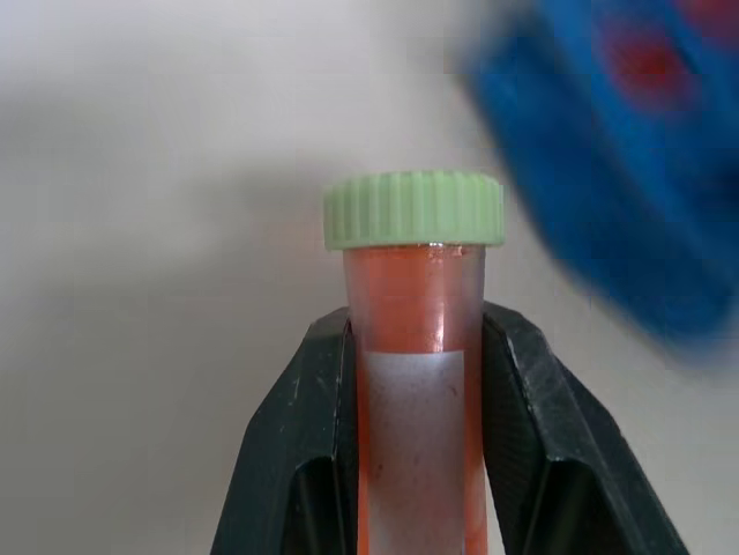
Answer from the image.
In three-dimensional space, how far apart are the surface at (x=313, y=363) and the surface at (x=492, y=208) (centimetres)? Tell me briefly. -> roughly 4.1 centimetres
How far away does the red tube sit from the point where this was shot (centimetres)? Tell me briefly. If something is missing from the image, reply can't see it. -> Around 7.8 centimetres.
